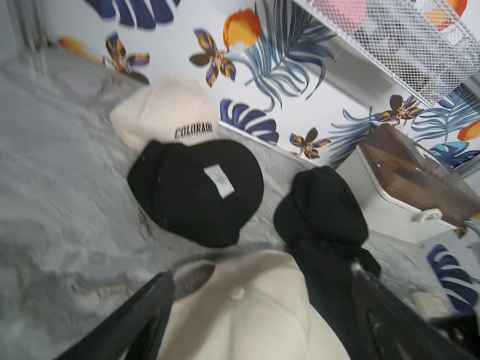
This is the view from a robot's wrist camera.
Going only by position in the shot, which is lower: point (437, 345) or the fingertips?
point (437, 345)

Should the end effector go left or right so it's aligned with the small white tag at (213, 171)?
left

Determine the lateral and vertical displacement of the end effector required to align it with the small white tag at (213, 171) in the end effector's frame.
8.1 cm to the left; 5.9 cm down

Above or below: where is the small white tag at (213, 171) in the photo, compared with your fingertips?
above

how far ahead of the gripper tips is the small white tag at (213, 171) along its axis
22.4 cm

